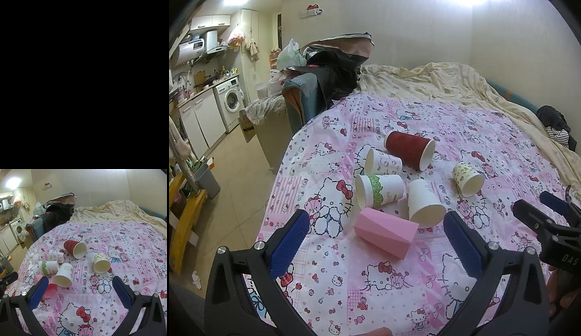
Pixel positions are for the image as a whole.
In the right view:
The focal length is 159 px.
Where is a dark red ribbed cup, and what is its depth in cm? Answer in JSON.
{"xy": [410, 150], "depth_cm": 38.9}
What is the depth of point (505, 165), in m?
0.418
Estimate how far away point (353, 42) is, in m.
0.891
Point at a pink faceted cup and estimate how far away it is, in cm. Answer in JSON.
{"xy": [384, 236], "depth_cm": 22.0}
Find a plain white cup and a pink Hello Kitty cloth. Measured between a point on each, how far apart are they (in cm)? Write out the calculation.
Plain white cup: pixel (423, 203), depth: about 25.2 cm
Pink Hello Kitty cloth: pixel (400, 284), depth: about 19.7 cm
Offset across the image: about 13.0 cm
Depth offset = 25.2 - 19.7 = 5.5 cm
Total distance = sqrt(offset across the image^2 + depth offset^2) = sqrt(13.0^2 + 5.5^2) = 14.1 cm
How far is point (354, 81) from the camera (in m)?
1.069
